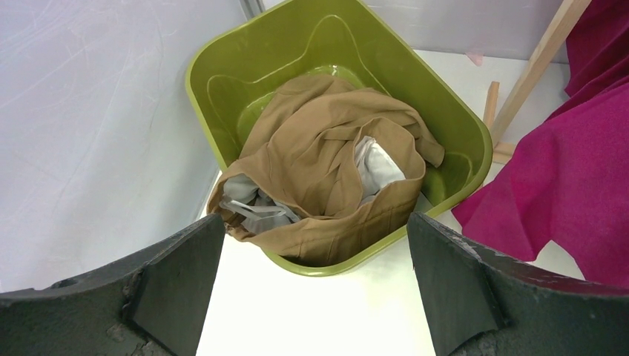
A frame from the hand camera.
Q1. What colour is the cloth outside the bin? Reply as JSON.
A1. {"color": "magenta"}

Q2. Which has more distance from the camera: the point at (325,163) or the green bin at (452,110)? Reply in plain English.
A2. My answer is the point at (325,163).

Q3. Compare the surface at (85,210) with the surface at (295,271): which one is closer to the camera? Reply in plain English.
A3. The surface at (295,271) is nearer the lens.

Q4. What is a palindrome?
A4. A palindrome is a word or phrase that reads the same forwards and backwards.

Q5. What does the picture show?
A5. It shows a gripper's two dark fingers in front of a green bin with brown fabric inside, next to some magenta cloth.

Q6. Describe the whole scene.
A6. A green plastic bin holding crumpled brown fabric and some grey and whitish material sits on a white surface. Dark gripper fingers reach in from the bottom of the view. Magenta cloth and pieces of light wood are on the right, and a pale, smooth surface is on the left.

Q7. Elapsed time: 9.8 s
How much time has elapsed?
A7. 9.8 seconds

